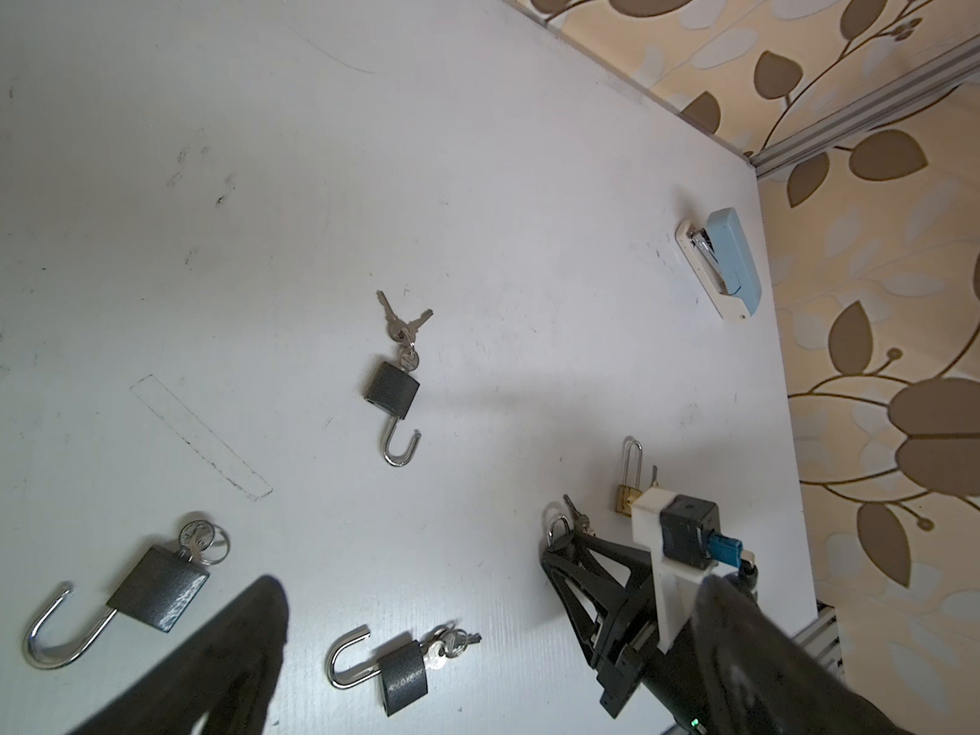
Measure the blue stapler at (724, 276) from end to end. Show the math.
Physical size: about 14.2 cm
Edges: (705, 223), (740, 320)
Size in pixels = sqrt((740 - 705)^2 + (320 - 223)^2) = 103 px
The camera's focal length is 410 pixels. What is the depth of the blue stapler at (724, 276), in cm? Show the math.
Depth = focal length * physical size / size in pixels = 410 * 14.2 / 103 = 56.5 cm
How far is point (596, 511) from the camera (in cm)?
39.8
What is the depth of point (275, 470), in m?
0.253
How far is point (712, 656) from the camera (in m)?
0.087
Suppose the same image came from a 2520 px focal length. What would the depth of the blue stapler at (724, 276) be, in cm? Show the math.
Depth = focal length * physical size / size in pixels = 2520 * 14.2 / 103 = 347.4 cm
